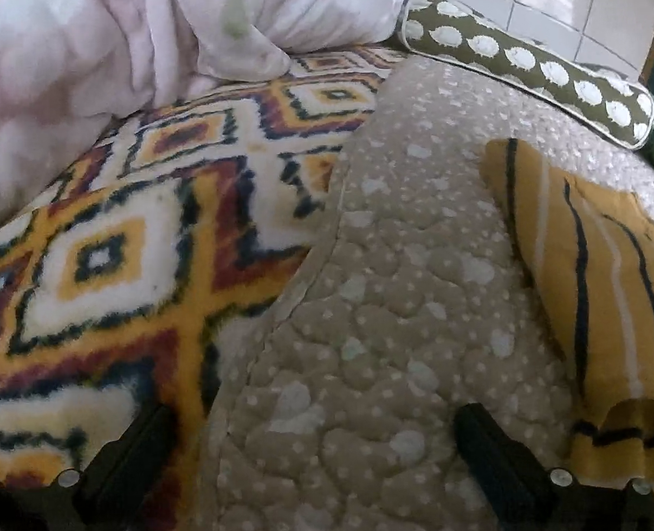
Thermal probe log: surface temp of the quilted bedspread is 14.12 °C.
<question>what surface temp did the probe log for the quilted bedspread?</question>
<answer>The probe logged 14.12 °C for the quilted bedspread.</answer>
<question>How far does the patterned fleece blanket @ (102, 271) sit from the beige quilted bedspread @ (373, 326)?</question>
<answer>~12.0 cm.</answer>
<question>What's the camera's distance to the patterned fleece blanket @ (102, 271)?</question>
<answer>~12.6 cm.</answer>
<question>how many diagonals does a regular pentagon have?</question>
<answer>A regular pentagon has five diagonals.</answer>
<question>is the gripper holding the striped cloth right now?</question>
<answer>No, the striped cloth is off to the right and not between the fingers.</answer>
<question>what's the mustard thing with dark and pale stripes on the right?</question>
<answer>a striped piece of fabric</answer>
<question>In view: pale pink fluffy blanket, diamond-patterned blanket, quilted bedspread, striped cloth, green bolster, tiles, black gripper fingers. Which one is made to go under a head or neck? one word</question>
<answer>Bolster</answer>
